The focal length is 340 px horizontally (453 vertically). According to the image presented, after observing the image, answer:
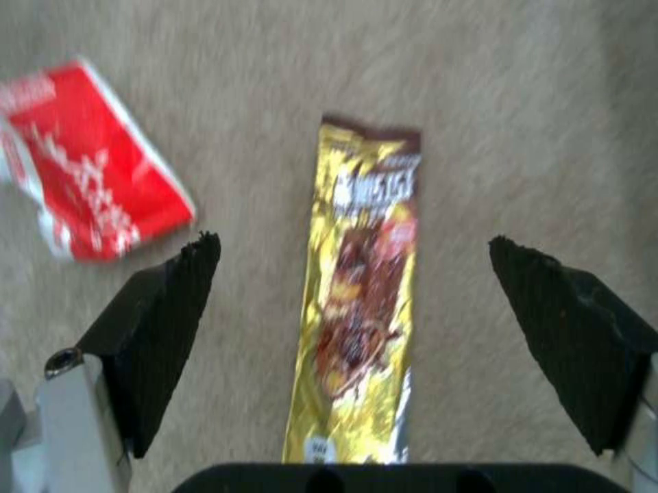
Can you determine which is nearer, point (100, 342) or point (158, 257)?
point (100, 342)

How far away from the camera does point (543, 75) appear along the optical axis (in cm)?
25.7

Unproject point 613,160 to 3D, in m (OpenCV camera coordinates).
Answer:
(0.205, -0.048, 0.238)

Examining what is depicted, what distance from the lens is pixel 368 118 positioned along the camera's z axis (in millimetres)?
262

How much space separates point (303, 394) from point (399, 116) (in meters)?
0.170

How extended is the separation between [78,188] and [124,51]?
0.124 metres

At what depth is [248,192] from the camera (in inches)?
10.11

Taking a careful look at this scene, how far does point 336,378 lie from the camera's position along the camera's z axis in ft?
0.691

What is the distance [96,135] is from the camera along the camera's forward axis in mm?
246

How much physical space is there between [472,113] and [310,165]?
5.07 inches

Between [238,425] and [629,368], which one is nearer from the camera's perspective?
[629,368]

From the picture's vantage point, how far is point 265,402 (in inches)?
8.76

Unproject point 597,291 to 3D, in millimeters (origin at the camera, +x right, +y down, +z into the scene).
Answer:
(70, 8, 86)

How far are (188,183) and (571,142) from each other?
0.291 m

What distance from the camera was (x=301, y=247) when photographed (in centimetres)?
24.4

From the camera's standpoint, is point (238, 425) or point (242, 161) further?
point (242, 161)

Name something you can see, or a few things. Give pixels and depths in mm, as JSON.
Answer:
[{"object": "packet", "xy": [364, 294], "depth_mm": 223}, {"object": "wrapper", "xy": [90, 191], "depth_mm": 230}]

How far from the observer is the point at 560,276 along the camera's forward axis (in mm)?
91
